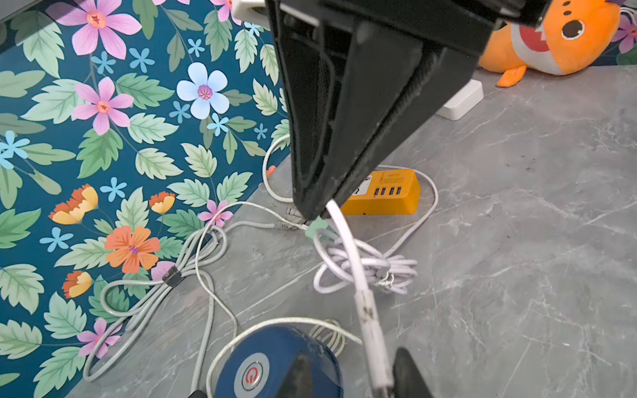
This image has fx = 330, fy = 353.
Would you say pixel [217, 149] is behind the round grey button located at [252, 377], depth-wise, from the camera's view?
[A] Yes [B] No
A
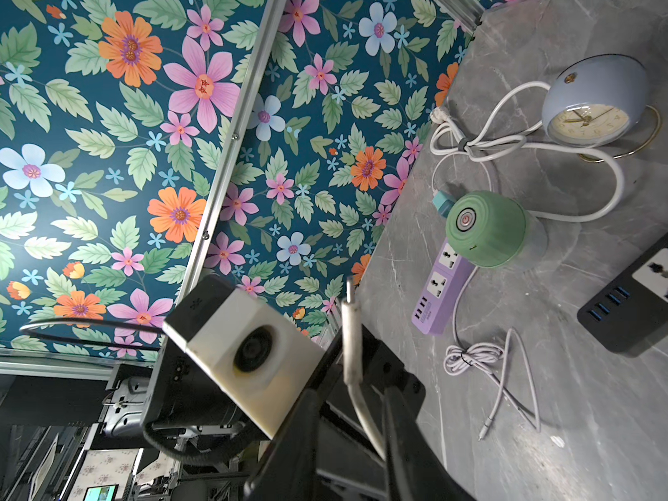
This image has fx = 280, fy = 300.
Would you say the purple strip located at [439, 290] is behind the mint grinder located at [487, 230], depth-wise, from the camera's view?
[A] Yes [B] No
A
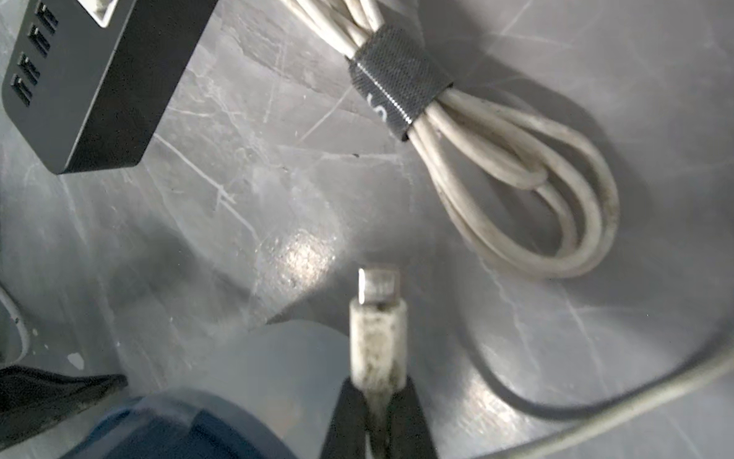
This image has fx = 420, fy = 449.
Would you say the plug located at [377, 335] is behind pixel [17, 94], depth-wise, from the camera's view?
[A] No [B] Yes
A
